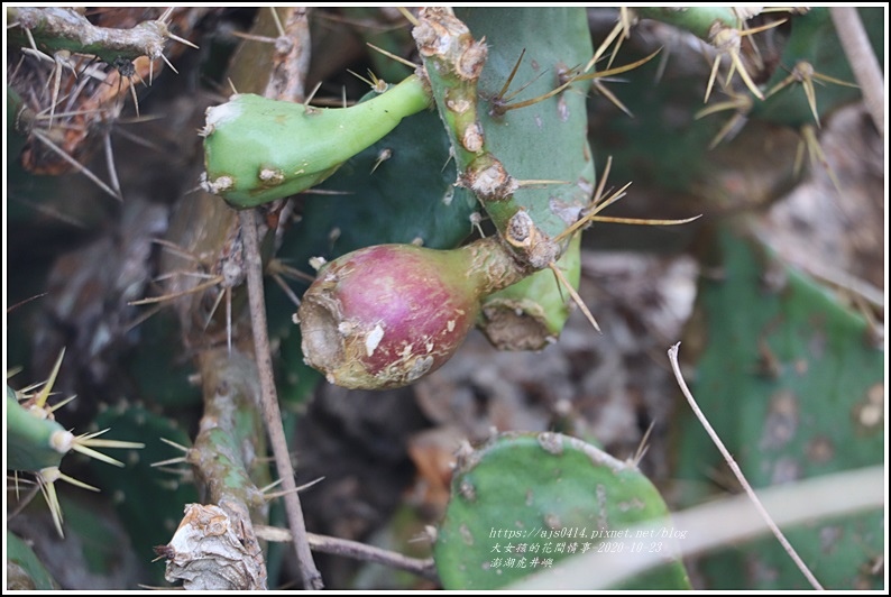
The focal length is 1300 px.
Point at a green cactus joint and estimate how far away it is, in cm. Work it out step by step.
Position in the image: (782, 411)
Opposite edges: (755, 242), (806, 586)
Apparent size = √((806 - 755)² + (586 - 242)²) = 348 px
True size ≈ 12.9 cm
Depth = focal length × true size / apparent size = 1300 × 12.9 / 348 = 48.2 cm
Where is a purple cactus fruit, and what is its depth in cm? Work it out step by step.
Position in the image: (398, 310)
Opposite edges: (304, 350), (513, 260)
Apparent size = √((513 - 304)² + (350 - 260)²) = 228 px
True size ≈ 5.7 cm
Depth = focal length × true size / apparent size = 1300 × 5.7 / 228 = 32.5 cm
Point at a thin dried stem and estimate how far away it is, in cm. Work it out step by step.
Position in the image: (737, 470)
Opposite edges: (668, 351), (818, 589)
Apparent size = √((818 - 668)² + (589 - 351)²) = 281 px
True size ≈ 7.2 cm
Depth = focal length × true size / apparent size = 1300 × 7.2 / 281 = 33.3 cm
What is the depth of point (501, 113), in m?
0.342
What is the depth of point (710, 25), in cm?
37.7
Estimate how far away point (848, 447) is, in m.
0.467
